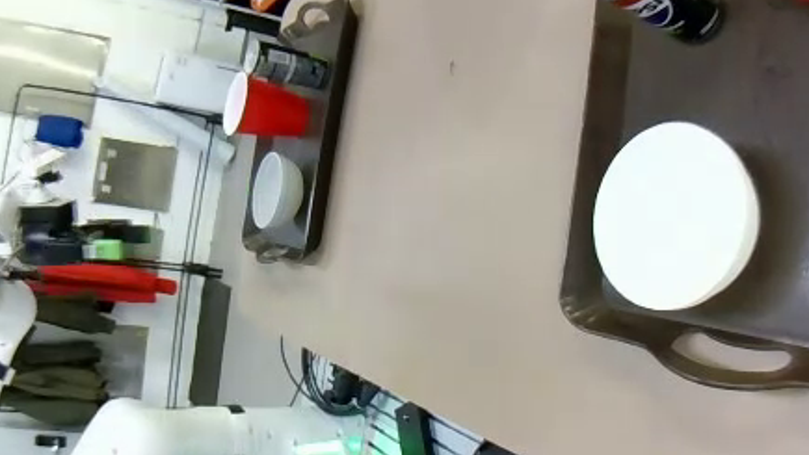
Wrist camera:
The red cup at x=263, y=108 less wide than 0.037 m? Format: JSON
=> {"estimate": false}
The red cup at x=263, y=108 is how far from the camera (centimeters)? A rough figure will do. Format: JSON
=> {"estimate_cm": 96}
